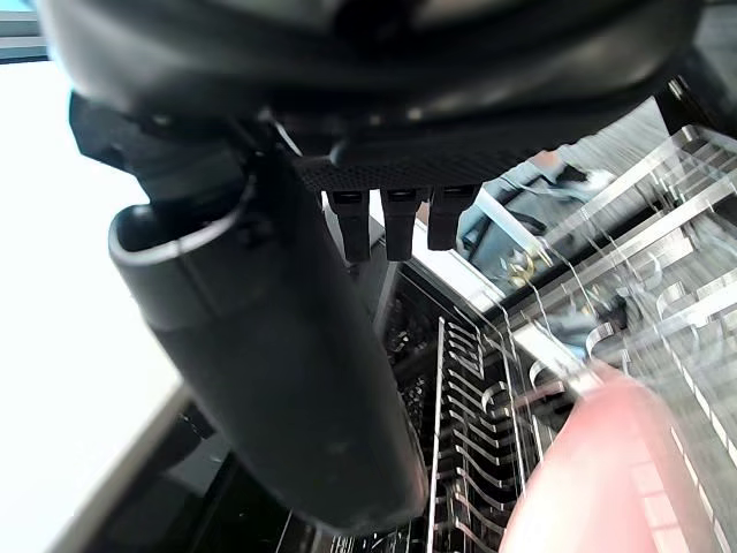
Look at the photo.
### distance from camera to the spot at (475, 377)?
~49.4 cm

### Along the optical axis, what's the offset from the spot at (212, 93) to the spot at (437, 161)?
~3.3 cm

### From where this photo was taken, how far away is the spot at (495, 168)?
~7.7 cm

